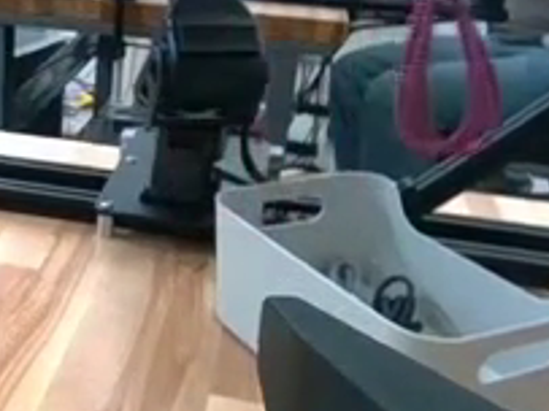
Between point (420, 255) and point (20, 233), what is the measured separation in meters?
0.29

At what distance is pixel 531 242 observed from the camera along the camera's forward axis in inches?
29.28

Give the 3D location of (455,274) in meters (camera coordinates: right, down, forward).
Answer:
(0.111, 0.044, 0.610)

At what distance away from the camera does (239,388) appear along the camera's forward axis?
20.79 inches

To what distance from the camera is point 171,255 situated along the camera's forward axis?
67.3 cm

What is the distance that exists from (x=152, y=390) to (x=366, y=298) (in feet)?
0.61

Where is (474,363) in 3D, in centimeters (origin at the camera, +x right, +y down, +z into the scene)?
(9.4, 7.8, 46.9)

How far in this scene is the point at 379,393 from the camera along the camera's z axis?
83mm

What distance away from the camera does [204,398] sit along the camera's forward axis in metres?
0.51

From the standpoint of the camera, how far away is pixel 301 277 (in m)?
0.51

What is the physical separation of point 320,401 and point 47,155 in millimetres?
732

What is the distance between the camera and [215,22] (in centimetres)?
64.9

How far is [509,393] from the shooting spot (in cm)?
50.0

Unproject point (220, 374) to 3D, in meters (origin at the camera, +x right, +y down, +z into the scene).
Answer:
(-0.034, 0.101, 0.537)

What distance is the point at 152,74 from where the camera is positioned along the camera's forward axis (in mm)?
694
